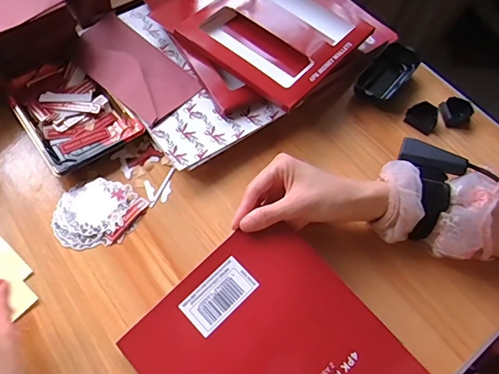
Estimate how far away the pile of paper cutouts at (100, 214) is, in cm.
46.8
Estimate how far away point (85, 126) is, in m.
0.513
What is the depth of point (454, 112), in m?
0.551
